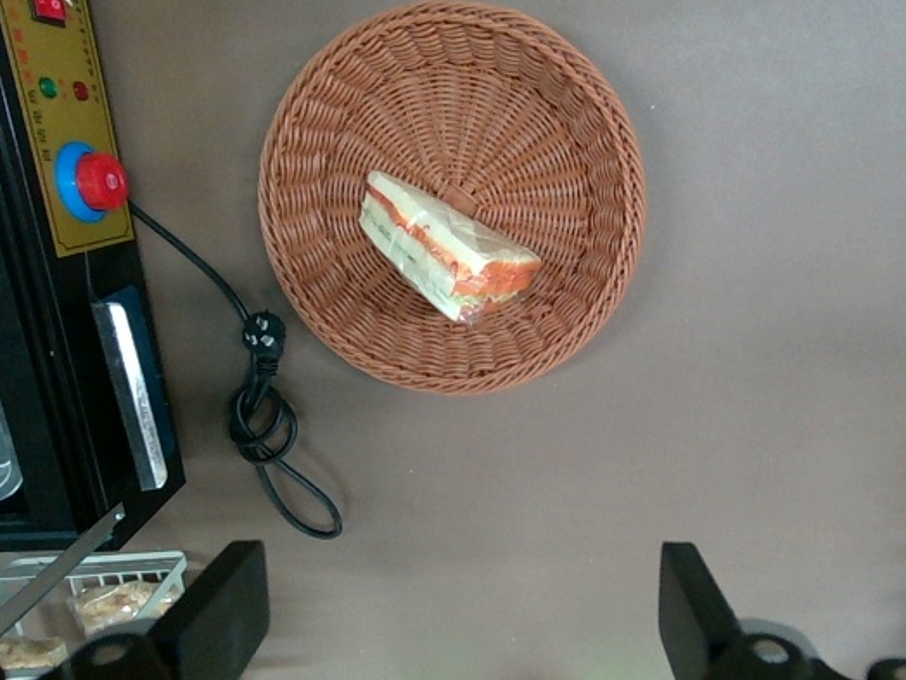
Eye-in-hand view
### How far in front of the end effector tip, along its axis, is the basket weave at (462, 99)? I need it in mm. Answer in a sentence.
Moving straight along its axis, the tool tip reaches the level of the basket weave at (462, 99) after 388 mm.

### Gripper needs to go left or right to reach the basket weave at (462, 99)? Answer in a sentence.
To bring the tool in line with the basket weave at (462, 99), nudge it left.

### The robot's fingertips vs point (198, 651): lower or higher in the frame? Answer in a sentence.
The robot's fingertips are higher in the frame.

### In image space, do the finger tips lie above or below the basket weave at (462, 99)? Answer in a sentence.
The finger tips appear below the basket weave at (462, 99) in the photo.

